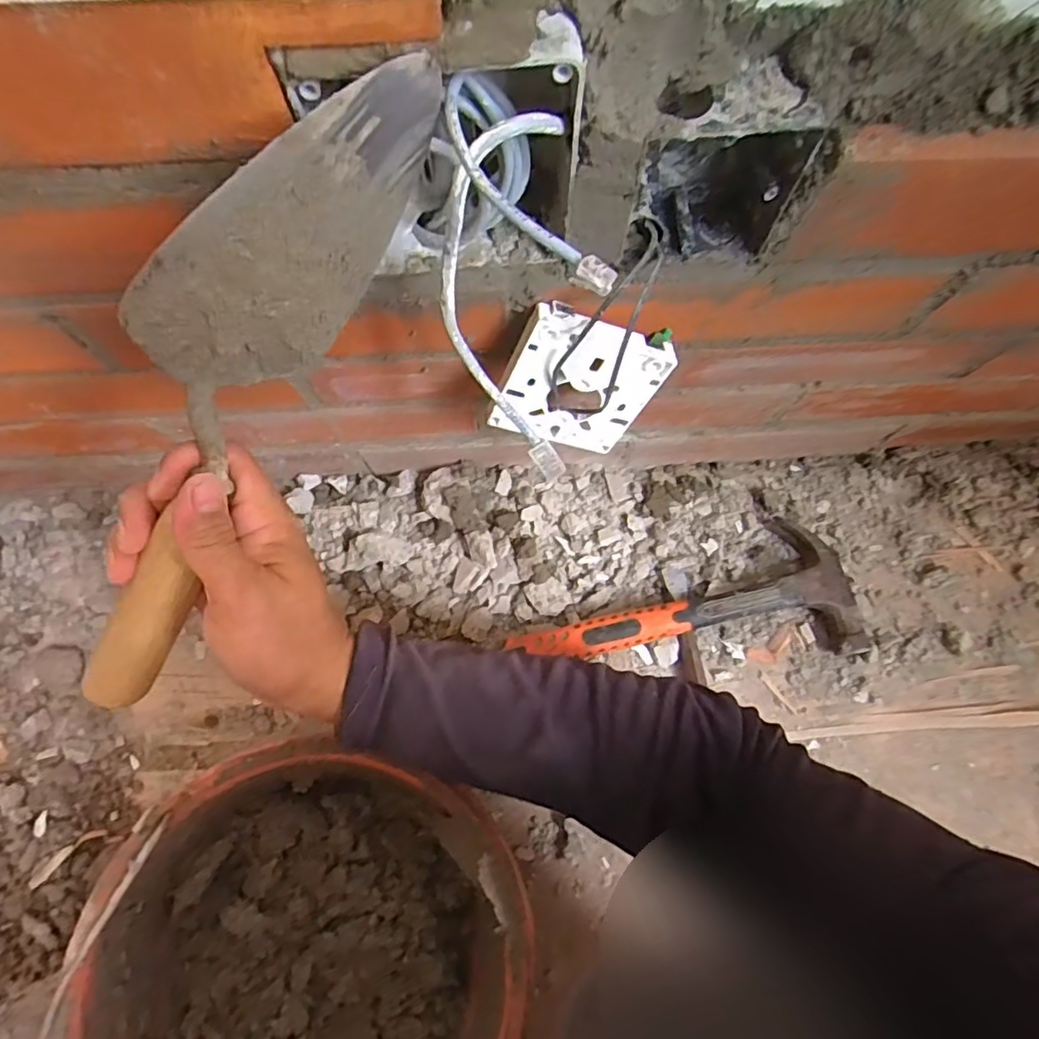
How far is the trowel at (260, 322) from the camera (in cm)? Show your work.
Opposite edges: (432, 58), (85, 699)
True span ≈ 31.7 cm
Span in pixels = √((432 - 85)² + (699 - 58)²) = 729 px
Focal length ≈ 600 px
Distance from the camera = focal length × true span / span in pixels = 600 × 31.7 / 729 = 26.1 cm
